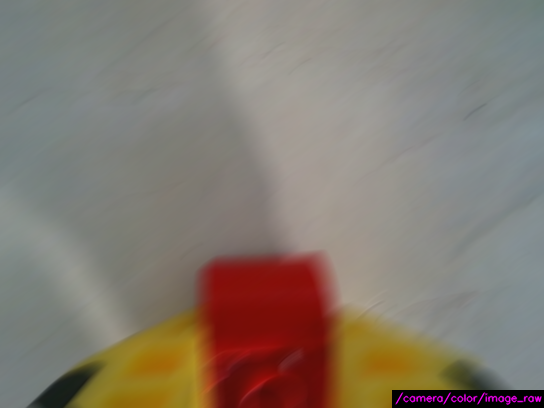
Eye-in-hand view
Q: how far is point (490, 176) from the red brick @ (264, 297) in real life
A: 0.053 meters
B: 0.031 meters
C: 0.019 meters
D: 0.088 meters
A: D: 0.088 meters
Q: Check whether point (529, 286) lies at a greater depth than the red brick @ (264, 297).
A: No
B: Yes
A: B: Yes
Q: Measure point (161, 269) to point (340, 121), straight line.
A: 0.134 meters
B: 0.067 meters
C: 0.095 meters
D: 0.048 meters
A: B: 0.067 meters
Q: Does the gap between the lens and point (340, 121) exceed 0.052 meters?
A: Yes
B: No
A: A: Yes
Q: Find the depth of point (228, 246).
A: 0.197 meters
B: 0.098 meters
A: B: 0.098 meters
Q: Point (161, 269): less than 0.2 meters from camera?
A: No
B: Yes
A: B: Yes
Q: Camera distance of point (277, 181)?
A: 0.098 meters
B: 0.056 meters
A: A: 0.098 meters
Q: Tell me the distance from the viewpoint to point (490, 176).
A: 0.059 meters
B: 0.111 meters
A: B: 0.111 meters
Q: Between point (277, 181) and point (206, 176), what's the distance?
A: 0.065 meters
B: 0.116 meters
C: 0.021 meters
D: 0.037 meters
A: C: 0.021 meters
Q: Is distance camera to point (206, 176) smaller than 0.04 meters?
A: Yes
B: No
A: B: No
